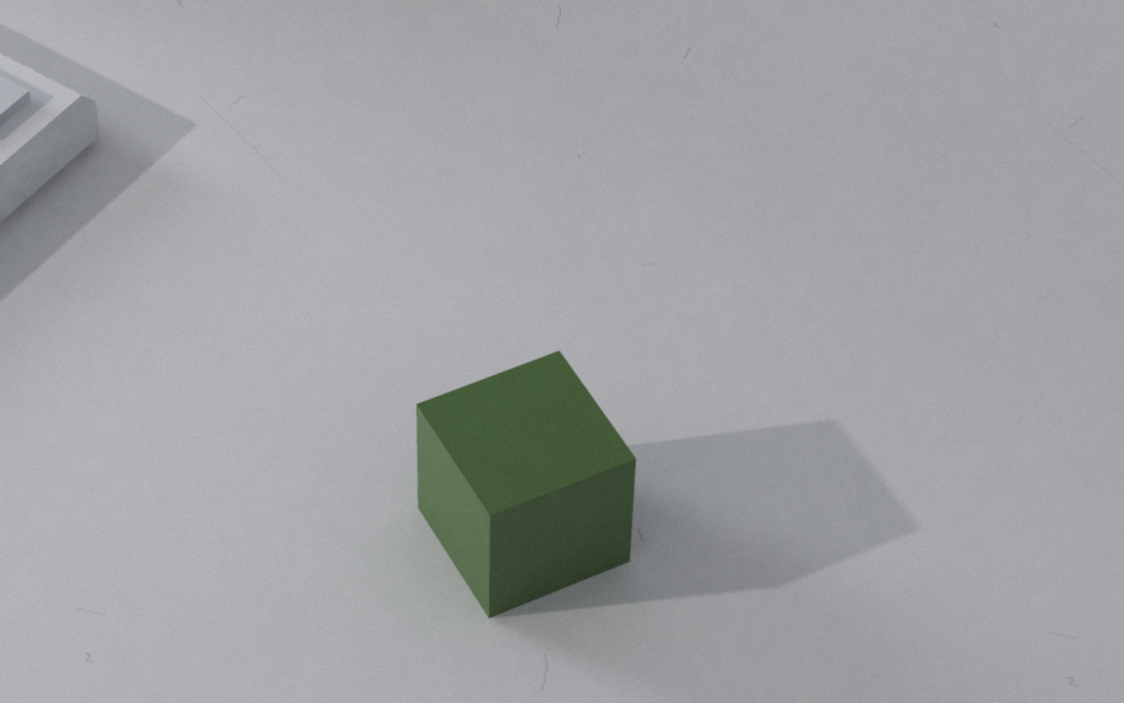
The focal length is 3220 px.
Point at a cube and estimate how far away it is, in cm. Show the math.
Location: (524, 482)
Edges: (484, 378), (568, 585)
Apparent size = √((568 - 484)² + (585 - 378)²) = 223 px
True size ≈ 4.2 cm
Depth = focal length × true size / apparent size = 3220 × 4.2 / 223 = 60.6 cm
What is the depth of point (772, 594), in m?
0.605
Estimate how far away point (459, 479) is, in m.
0.587
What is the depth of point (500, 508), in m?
0.579
